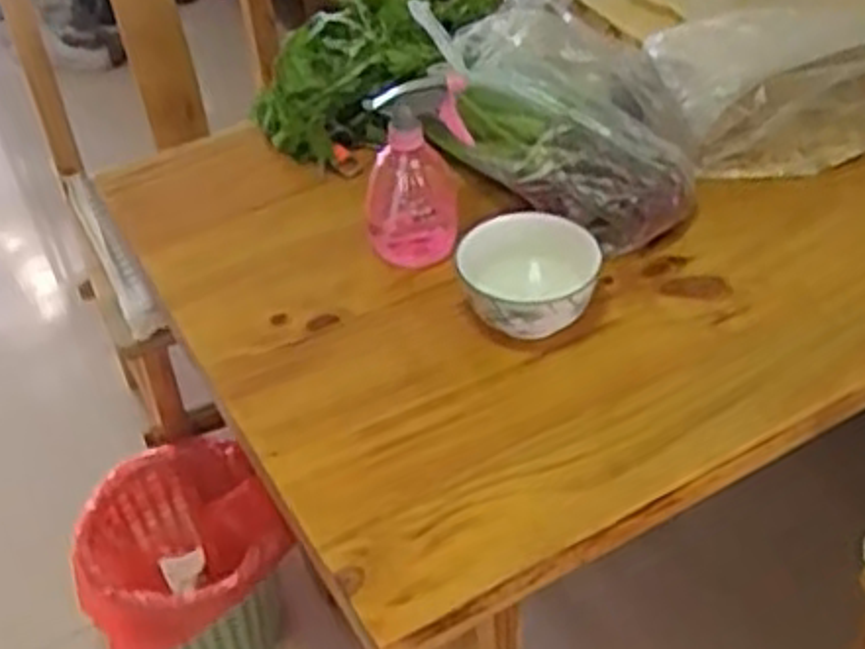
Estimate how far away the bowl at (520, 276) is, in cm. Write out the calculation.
Edge pixels: (454, 258), (603, 258)
Physical size: about 13.3 cm
Size in pixels = 603 - 454 = 149 px
Focal length: about 1100 px
Depth = focal length * physical size / size in pixels = 1100 * 13.3 / 149 = 98.2 cm
